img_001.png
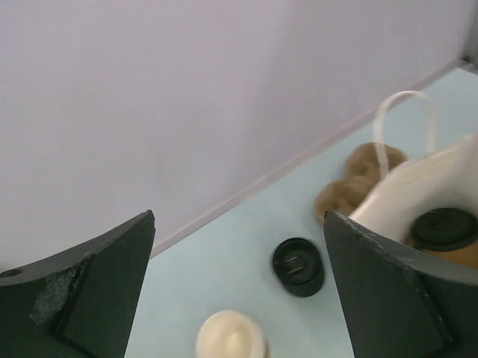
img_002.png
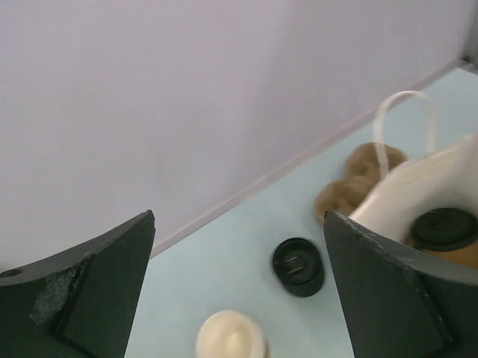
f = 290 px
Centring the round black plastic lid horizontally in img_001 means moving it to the left.
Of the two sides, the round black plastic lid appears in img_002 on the right.
